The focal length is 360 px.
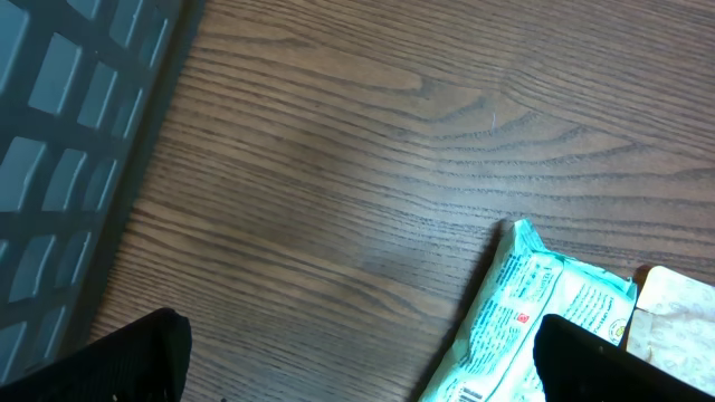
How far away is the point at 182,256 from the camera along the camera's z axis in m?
0.21

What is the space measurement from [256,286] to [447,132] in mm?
145

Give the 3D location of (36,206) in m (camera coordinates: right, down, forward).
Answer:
(-0.120, 0.001, 0.134)

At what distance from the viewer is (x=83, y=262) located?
6.82 inches

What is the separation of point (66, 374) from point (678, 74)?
307mm

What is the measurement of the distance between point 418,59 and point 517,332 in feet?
0.54

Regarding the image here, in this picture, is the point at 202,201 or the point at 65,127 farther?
the point at 202,201

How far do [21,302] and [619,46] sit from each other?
1.080 feet

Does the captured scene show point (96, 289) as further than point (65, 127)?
Yes

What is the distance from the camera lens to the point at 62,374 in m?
0.06

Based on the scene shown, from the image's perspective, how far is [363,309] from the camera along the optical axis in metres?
0.21

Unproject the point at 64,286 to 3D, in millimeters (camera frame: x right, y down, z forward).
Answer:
(-135, 38, 164)

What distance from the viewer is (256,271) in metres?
0.21

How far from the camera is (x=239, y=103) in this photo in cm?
22.0

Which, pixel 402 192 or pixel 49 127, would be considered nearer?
pixel 49 127

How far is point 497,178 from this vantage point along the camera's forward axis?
8.45 inches

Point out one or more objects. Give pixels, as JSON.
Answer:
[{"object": "teal packet", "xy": [536, 313]}]

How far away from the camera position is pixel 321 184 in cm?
21.6
